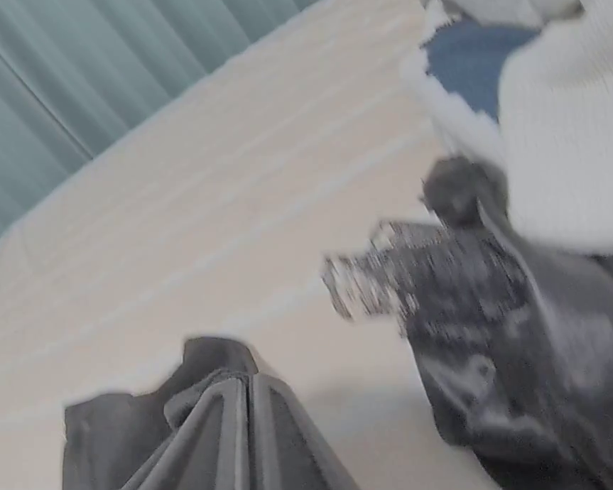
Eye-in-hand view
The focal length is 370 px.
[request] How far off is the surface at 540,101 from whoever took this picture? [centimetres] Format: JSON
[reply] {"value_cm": 10.2}
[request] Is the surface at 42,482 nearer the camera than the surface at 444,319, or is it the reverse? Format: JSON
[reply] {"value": "surface at 444,319"}
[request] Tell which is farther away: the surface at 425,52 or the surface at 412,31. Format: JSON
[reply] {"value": "surface at 412,31"}
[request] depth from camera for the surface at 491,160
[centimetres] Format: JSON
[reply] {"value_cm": 12.2}
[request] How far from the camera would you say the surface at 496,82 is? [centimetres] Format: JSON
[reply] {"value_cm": 12.6}
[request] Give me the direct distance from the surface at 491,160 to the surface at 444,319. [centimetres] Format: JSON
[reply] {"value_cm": 5.6}
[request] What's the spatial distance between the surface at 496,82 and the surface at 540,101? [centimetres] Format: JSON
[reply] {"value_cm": 3.0}
